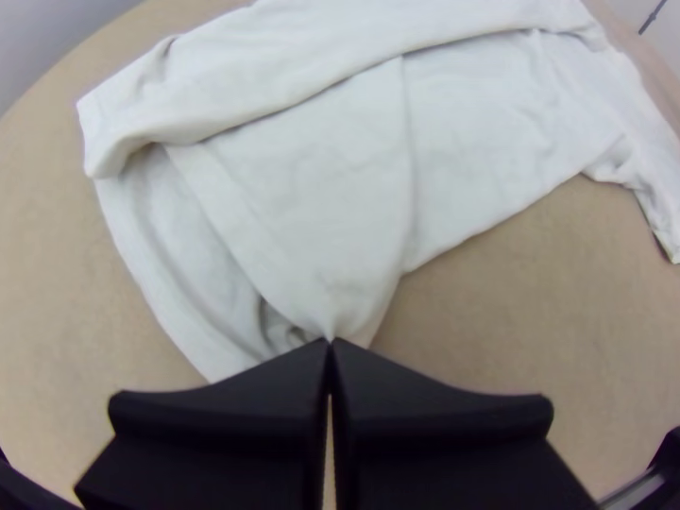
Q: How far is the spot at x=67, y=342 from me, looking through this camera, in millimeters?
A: Roughly 142 millimeters.
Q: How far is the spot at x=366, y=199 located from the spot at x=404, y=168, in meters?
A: Roughly 0.031 meters.
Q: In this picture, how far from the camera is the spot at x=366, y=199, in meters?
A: Roughly 0.161 meters.
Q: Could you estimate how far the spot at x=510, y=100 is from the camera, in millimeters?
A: Roughly 194 millimeters.
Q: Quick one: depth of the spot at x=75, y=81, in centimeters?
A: Roughly 20.1 centimeters.
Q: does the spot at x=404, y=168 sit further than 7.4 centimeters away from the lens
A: Yes.
